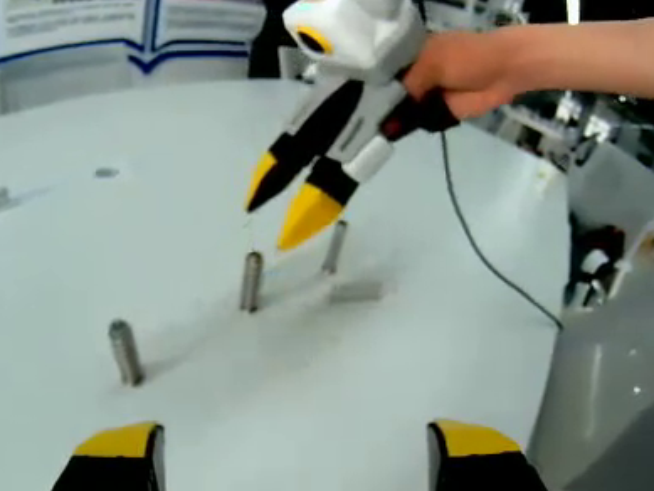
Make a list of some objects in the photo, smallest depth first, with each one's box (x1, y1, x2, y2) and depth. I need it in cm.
1. metal cylinder: [109, 319, 145, 387], 19.5 cm
2. metal cylinder: [240, 251, 264, 313], 28.6 cm
3. metal cylinder: [321, 220, 348, 274], 36.2 cm

